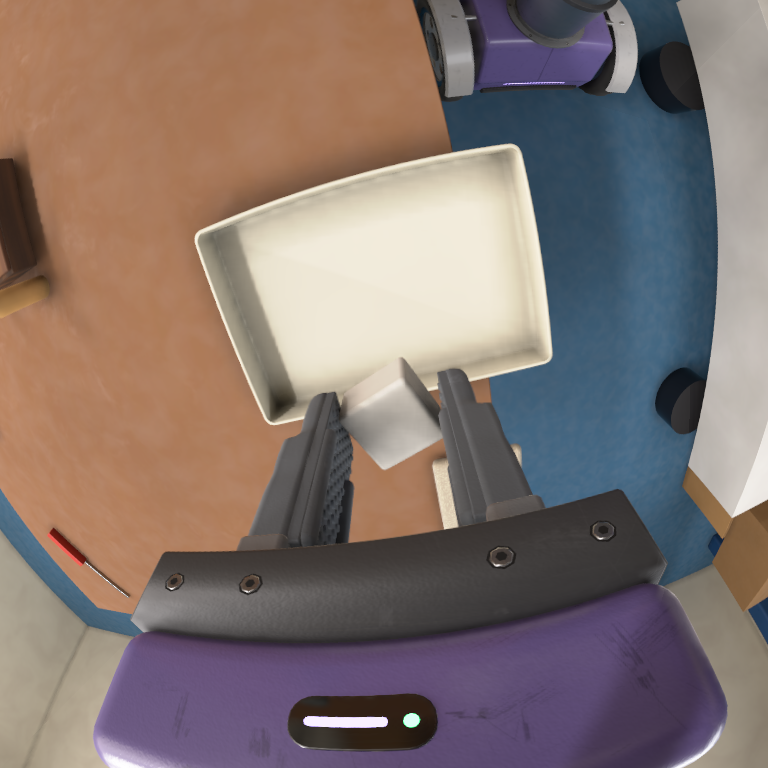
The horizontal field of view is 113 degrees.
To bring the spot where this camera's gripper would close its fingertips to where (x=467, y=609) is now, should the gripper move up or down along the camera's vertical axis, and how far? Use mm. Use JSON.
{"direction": "down", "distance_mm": 21}

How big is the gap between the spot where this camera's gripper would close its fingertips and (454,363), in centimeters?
25.9

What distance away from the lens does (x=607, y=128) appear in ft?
3.145

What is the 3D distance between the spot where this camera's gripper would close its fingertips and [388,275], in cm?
23.8

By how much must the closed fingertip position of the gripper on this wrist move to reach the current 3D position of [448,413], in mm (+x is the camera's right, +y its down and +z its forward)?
(16, -2, -36)

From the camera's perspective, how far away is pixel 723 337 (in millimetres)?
1023

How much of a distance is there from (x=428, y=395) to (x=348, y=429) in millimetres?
34

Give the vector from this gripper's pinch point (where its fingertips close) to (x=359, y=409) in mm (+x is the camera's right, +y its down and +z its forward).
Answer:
(-12, -2, -14)

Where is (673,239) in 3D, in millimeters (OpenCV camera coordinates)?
(1085, -541, 1109)

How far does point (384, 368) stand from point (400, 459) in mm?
36

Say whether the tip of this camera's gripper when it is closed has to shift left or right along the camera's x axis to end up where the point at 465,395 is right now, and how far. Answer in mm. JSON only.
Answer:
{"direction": "right", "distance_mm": 23}

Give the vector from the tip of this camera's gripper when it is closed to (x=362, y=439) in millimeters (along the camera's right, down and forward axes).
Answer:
(-12, 10, -9)

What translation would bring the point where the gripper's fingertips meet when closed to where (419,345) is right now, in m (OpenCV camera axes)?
(0.032, -0.050, 0.240)

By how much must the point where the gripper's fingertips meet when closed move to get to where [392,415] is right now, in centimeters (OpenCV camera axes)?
(-0.1, 0.0, -1.4)

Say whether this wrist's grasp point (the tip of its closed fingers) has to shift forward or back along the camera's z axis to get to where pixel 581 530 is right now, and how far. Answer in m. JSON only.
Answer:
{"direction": "back", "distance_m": 0.098}

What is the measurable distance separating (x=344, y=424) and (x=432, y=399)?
37mm

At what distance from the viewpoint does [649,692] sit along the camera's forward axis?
2.8cm

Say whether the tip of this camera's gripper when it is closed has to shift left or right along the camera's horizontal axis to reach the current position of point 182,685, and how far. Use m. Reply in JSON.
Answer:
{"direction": "left", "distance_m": 0.034}

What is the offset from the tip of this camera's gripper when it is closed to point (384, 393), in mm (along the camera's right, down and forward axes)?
(-3, -8, -17)

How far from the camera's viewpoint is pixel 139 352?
40.2 cm
